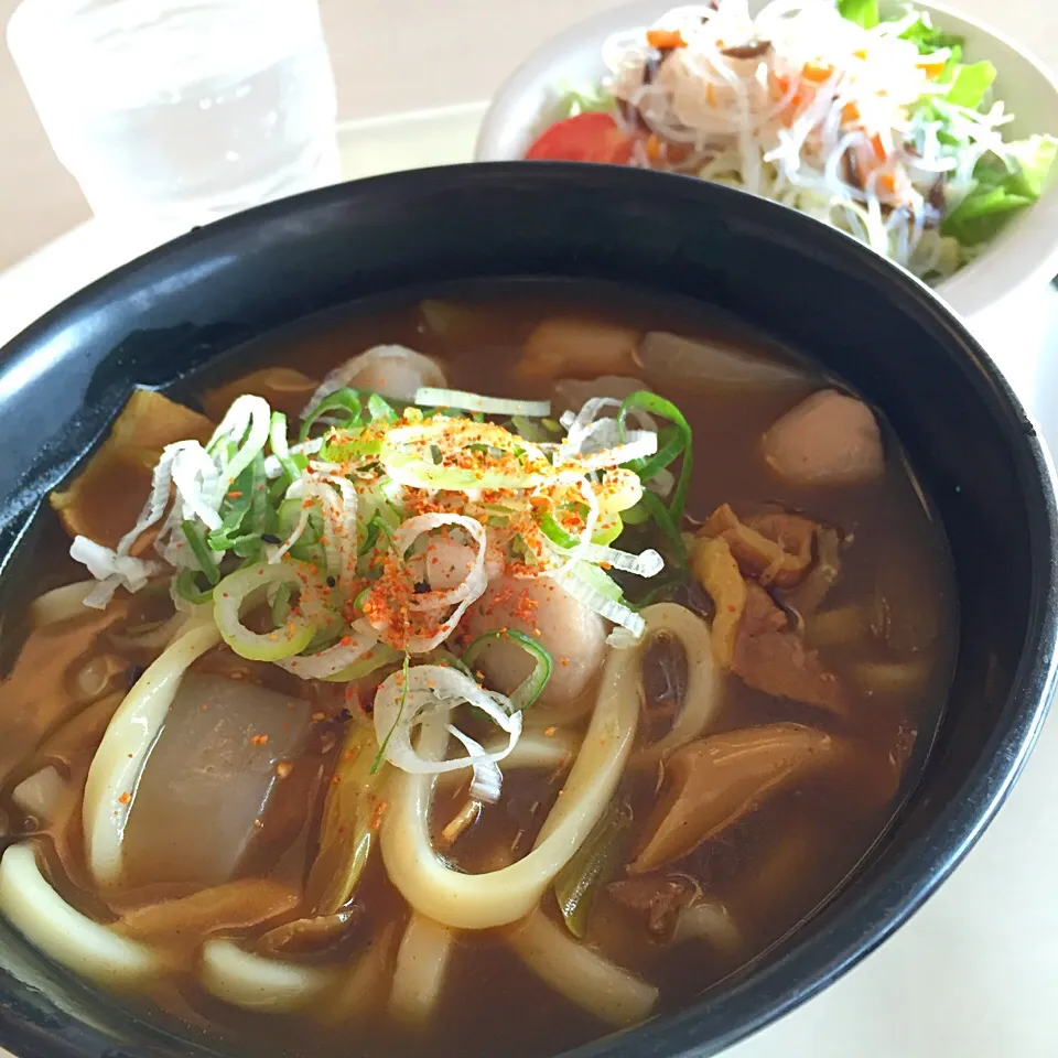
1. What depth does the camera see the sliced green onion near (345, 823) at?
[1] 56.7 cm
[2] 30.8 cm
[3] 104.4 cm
2
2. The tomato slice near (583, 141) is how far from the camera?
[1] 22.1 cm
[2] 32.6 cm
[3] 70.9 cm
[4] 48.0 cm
4
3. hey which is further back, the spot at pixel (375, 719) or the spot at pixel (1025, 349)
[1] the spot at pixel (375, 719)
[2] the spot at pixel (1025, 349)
2
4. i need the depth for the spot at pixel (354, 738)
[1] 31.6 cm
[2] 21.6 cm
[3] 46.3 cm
1
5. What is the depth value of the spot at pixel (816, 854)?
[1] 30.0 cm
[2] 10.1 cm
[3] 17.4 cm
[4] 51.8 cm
1
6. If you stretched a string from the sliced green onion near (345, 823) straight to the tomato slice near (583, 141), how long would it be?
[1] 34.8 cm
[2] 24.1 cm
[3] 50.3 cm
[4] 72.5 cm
2
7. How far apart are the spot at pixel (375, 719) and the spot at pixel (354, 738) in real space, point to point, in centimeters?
0.8 cm
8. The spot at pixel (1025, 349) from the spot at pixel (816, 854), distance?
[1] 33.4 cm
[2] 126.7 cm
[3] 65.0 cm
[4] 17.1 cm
4
